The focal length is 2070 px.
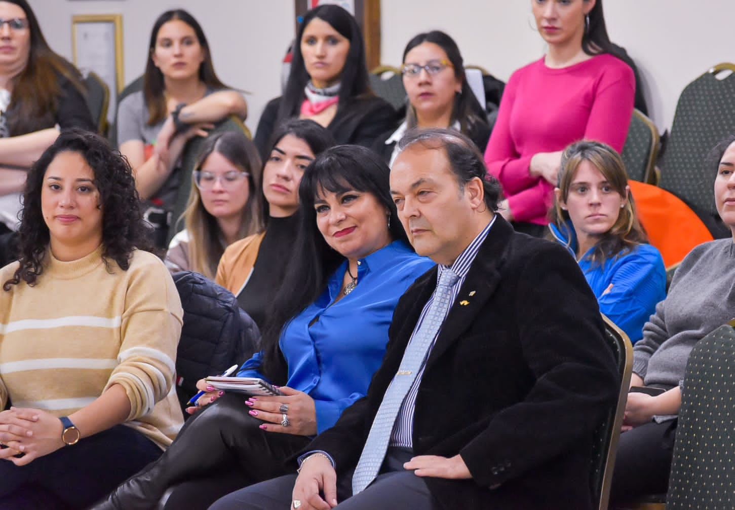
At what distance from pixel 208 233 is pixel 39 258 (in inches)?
93.3

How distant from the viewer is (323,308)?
193 inches

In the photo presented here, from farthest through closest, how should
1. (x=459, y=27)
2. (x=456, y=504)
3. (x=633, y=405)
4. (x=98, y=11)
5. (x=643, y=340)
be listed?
(x=98, y=11) → (x=459, y=27) → (x=643, y=340) → (x=633, y=405) → (x=456, y=504)

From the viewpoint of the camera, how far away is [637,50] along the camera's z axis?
8.77 metres

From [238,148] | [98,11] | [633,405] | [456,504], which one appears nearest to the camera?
[456,504]

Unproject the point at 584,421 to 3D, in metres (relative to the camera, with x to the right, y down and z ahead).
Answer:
(0.36, 0.27, 3.40)

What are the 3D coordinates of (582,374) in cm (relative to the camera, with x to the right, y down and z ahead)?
(35, 20, 342)

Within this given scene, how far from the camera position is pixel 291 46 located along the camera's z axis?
9836 mm

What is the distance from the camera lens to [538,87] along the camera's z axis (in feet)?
23.3

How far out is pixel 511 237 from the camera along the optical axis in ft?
12.7

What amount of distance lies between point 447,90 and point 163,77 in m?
2.03

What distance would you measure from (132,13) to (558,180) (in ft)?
19.9

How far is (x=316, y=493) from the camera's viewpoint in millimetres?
3945

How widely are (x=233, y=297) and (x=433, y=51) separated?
223 centimetres

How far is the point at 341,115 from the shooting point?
790cm

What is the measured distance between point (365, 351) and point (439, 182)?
77cm

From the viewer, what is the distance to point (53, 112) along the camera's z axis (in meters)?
8.19

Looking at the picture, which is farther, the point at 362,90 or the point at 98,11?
the point at 98,11

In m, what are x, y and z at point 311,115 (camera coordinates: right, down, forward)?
(-0.22, -0.55, 8.14)

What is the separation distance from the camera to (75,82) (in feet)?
27.3

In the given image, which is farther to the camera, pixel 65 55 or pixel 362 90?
pixel 65 55

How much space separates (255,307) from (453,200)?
260 centimetres

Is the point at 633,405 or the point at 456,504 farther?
the point at 633,405
